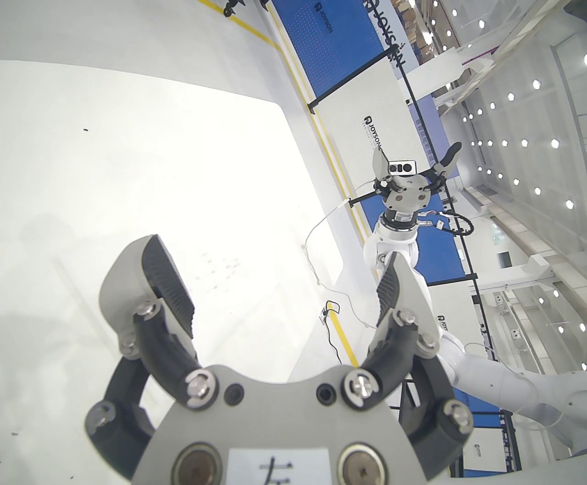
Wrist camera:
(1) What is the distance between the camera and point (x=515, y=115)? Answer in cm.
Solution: Roughly 394.7 centimetres.
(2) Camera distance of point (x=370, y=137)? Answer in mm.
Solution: The depth is 2539 millimetres.
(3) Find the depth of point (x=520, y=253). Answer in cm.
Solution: 421.3 centimetres or so.
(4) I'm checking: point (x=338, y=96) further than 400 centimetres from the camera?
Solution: no
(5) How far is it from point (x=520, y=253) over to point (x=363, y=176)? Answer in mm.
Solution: Around 4286 millimetres, point to point.
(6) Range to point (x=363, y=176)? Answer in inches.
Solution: 107.4 inches, roughly.
